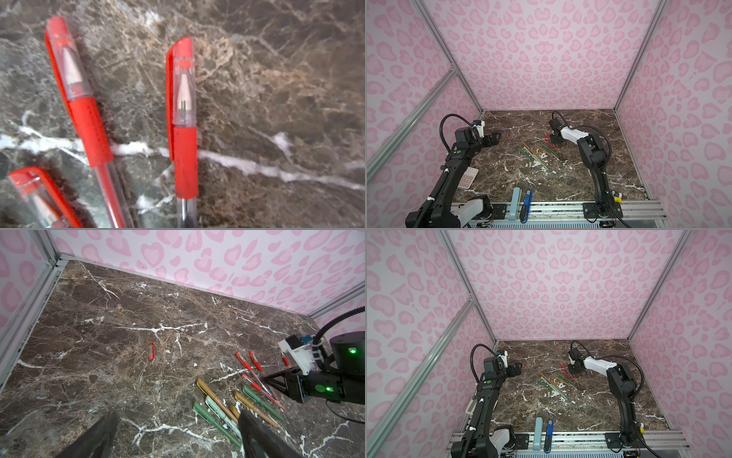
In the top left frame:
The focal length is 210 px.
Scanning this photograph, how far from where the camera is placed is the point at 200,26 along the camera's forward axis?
0.322 feet

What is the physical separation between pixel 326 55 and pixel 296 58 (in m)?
0.01

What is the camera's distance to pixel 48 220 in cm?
10.1

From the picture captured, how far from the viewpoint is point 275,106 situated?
9.5 centimetres

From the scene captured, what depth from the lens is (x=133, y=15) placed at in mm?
102

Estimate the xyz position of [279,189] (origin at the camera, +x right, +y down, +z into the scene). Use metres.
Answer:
(0.046, 0.033, 0.095)

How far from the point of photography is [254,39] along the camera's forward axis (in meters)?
0.10

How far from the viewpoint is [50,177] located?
109 millimetres

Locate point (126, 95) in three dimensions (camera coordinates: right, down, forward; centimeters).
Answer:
(-2.7, -0.8, 10.3)

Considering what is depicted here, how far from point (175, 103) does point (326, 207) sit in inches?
3.29

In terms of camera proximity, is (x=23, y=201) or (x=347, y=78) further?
(x=23, y=201)

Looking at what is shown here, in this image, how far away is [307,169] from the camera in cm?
9.3

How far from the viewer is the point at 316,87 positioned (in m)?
0.09

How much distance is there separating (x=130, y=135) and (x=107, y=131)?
0.01 m

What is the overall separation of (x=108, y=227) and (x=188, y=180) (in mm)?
49

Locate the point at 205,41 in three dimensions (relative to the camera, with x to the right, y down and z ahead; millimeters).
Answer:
(11, -32, 98)

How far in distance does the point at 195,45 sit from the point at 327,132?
7.2 cm

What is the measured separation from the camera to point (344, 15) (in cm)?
9.0

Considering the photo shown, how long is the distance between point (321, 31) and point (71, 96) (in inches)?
4.59
